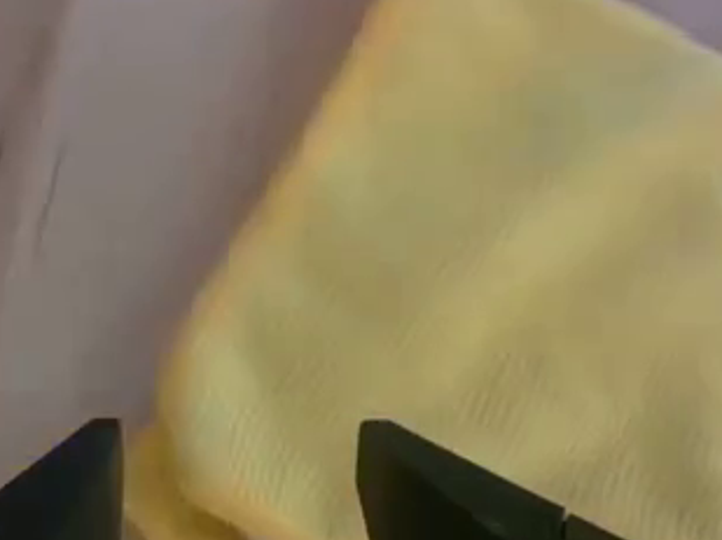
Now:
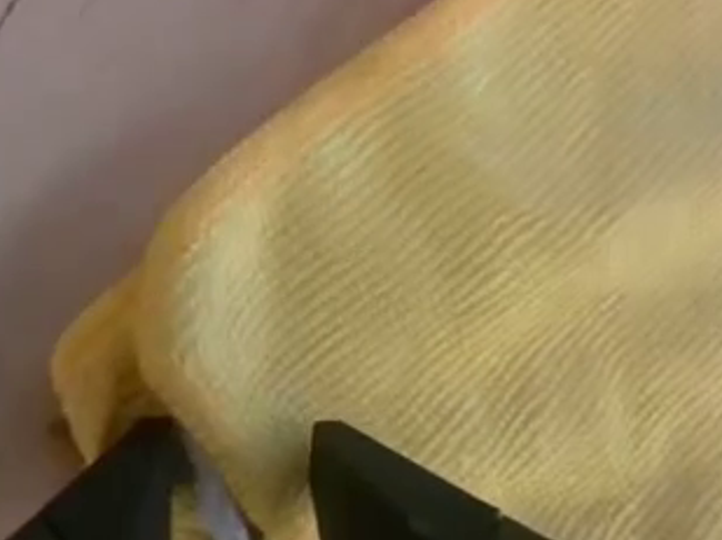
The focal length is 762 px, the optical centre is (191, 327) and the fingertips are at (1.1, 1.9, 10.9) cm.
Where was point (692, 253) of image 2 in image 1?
[592, 228]
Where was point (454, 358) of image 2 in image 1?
[423, 386]
